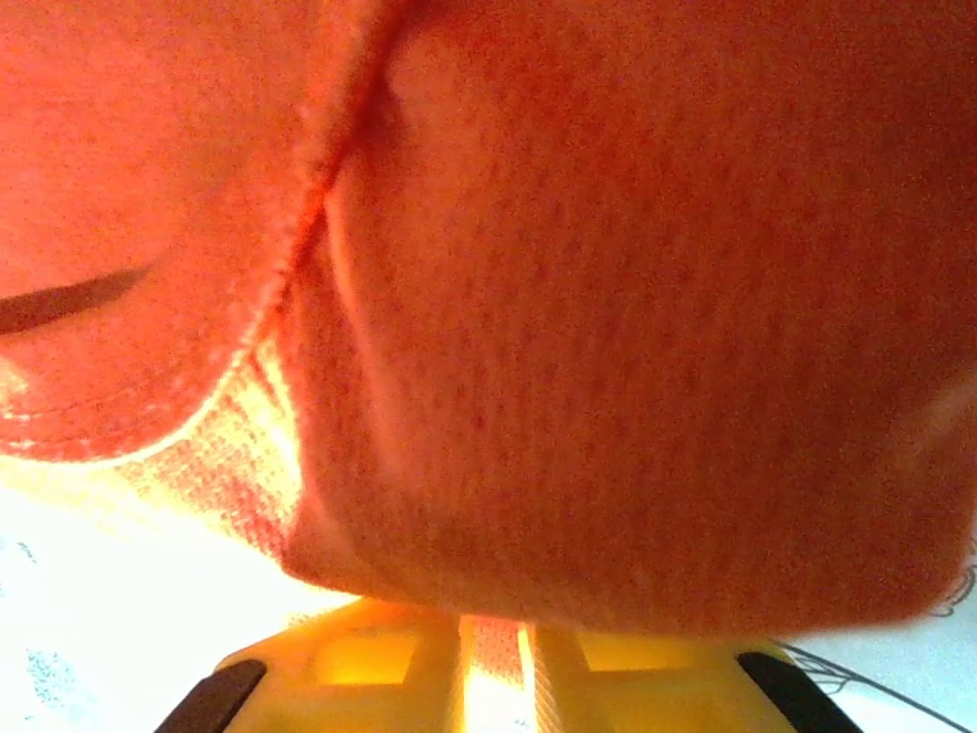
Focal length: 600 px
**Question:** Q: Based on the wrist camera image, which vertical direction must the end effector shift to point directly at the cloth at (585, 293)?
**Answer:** Up.

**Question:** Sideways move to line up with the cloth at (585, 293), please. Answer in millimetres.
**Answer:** Right by 9 millimeters.

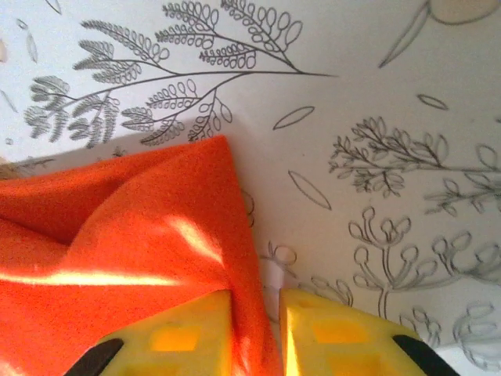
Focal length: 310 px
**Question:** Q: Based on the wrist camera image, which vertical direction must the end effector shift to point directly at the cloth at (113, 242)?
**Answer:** Up.

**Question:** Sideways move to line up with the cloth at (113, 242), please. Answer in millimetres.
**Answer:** Left by 46 millimeters.

